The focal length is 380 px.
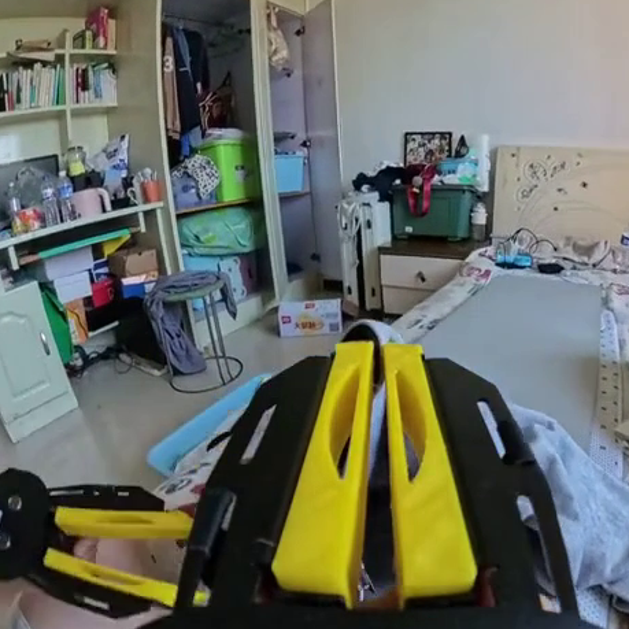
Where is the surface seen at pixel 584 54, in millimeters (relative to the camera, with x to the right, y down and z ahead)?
(1831, -1981, 1996)

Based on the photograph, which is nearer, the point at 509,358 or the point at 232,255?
the point at 509,358

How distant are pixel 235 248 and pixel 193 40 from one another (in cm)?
185.5

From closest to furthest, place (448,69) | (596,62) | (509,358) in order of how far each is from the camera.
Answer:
(509,358) < (596,62) < (448,69)

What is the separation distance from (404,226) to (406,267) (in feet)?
1.467

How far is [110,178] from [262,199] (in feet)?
4.171

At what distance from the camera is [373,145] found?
3338 millimetres

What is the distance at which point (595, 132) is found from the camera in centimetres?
214.2

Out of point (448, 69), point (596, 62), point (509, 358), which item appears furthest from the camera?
point (448, 69)

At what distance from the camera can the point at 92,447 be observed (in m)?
2.018

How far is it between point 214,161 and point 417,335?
2.547 m

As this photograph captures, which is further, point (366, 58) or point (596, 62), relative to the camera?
point (366, 58)

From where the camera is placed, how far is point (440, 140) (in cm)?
297.7

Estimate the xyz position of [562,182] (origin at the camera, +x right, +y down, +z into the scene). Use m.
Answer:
(1.789, -1.032, 2.393)

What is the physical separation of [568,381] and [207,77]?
3714 millimetres

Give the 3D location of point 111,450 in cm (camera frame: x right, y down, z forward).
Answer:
(-117.7, 72.6, 198.0)

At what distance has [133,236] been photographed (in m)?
2.988

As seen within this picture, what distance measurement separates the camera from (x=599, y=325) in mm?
1234

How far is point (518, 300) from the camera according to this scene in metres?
1.577

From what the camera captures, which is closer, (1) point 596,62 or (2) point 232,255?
(1) point 596,62

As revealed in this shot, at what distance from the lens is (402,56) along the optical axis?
9.497 feet

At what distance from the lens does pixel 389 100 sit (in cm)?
310.2

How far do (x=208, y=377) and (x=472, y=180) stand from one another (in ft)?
7.716
